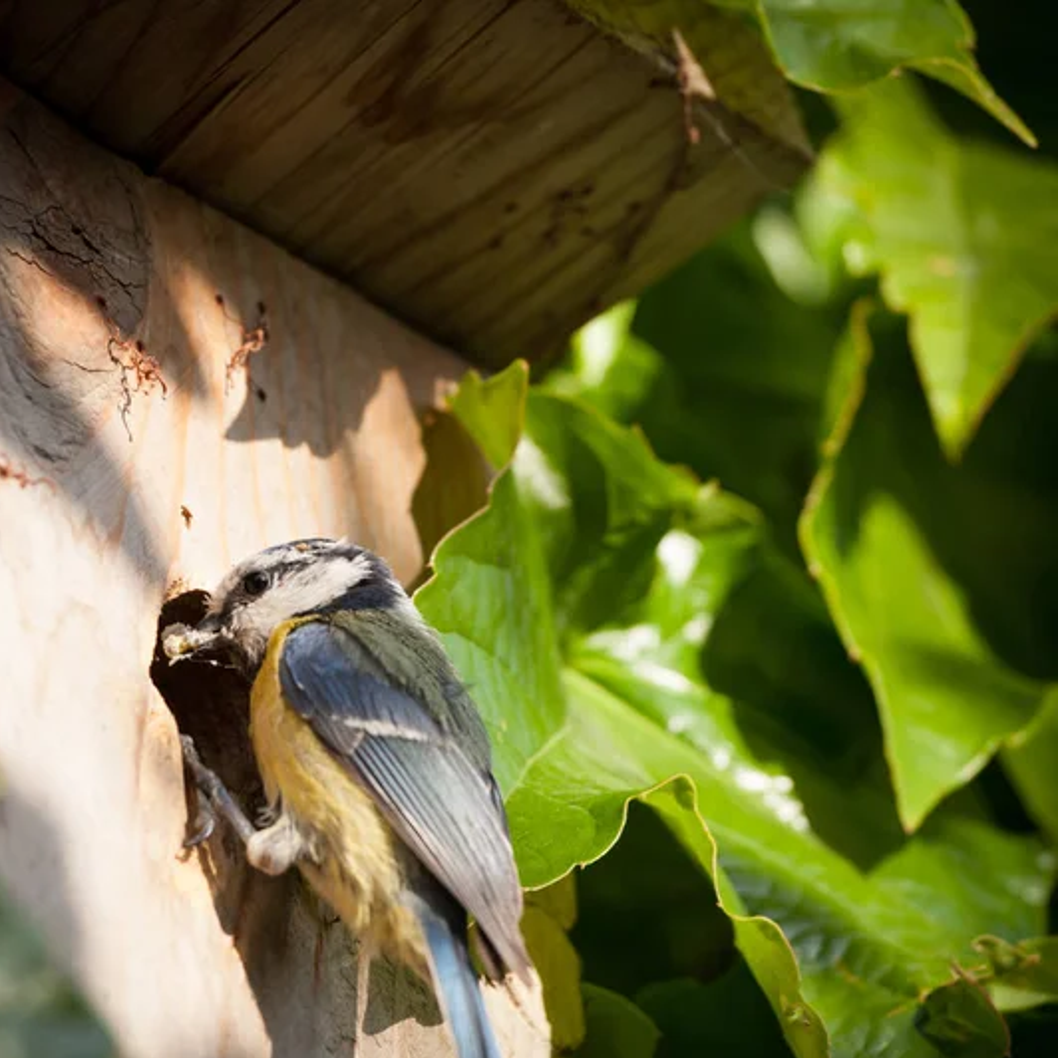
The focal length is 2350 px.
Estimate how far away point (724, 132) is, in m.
0.404
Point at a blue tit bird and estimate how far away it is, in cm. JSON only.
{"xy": [378, 784], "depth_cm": 33.9}
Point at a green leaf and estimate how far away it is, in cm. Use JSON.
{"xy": [772, 788], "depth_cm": 42.2}
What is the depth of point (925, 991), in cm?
37.6
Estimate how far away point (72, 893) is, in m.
0.304
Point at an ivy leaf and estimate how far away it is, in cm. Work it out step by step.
Location: (929, 573)
Endpoints: (862, 307), (969, 776)
Size in the image = √((969 - 862)² + (776 - 307)²) = 481 px
True size ≈ 9.7 cm
Distance from the camera = focal length × true size / size in the image = 2350 × 9.7 / 481 = 47.4 cm
